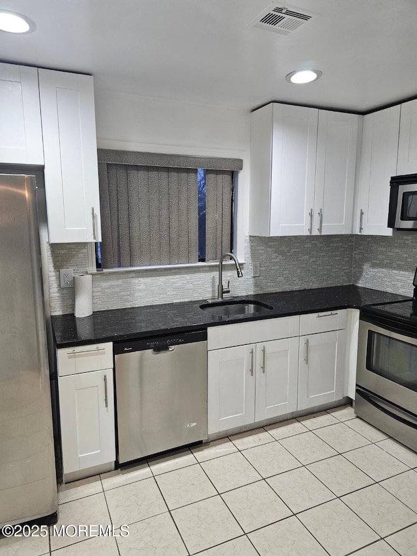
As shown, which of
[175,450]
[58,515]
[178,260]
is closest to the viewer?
[58,515]

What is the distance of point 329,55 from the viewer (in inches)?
79.1

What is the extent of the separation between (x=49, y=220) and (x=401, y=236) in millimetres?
2732

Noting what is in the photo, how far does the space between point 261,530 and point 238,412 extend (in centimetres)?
83

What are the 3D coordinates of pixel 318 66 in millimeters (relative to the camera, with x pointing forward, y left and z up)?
(2158, -627, 1209)

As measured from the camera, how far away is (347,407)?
3109mm

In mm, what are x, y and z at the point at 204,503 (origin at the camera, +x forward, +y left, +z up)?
(2057, 19, -1226)

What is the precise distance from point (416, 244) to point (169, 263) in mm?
2025

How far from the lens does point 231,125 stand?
299 cm

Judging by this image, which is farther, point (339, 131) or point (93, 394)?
point (339, 131)

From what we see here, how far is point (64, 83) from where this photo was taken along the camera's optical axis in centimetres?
219

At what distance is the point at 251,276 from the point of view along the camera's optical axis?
10.7ft

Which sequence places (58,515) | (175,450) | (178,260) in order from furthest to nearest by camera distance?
1. (178,260)
2. (175,450)
3. (58,515)

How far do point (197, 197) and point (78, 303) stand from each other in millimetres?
1211

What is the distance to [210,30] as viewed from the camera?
1.74 meters

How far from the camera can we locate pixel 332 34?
1785 millimetres

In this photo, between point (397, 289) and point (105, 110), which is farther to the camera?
point (397, 289)

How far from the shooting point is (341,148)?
3072 mm

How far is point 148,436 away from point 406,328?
1.81 meters

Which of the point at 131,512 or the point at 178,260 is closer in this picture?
the point at 131,512

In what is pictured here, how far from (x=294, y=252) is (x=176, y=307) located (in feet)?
4.09

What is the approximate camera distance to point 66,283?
2607 millimetres

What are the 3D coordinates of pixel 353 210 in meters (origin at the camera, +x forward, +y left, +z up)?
(3.23, -1.24, 0.58)
